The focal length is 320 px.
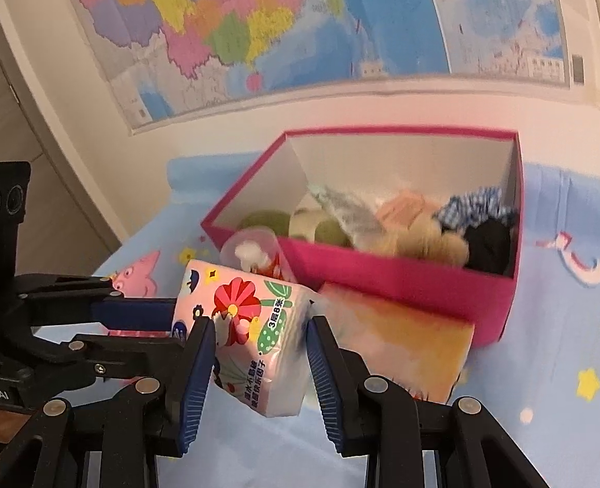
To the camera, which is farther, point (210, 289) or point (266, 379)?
point (210, 289)

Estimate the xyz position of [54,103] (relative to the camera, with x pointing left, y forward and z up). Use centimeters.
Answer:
(102.9, 96.1, 61.4)

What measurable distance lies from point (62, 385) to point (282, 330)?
0.09 meters

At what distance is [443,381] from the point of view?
162 mm

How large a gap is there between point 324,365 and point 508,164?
28.5 centimetres

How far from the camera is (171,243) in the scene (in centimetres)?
47.3

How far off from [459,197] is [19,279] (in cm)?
34.8

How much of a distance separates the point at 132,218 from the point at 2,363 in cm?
129.9

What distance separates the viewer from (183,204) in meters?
0.59

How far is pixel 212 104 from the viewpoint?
492 mm

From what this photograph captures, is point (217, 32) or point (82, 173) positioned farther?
point (82, 173)

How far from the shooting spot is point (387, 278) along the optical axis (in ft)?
0.68

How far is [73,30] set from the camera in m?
0.55

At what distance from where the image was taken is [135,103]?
2.034 feet

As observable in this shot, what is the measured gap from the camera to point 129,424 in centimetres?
5.8

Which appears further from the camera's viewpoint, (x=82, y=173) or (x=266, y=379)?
(x=82, y=173)

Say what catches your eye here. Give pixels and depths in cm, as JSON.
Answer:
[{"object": "orange-and-green tissue pack", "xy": [405, 345], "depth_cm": 18.7}, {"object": "blue checked scrunchie", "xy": [476, 202], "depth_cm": 24.6}]

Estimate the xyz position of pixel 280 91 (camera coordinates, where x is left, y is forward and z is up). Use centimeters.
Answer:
(2.3, 40.6, 21.1)
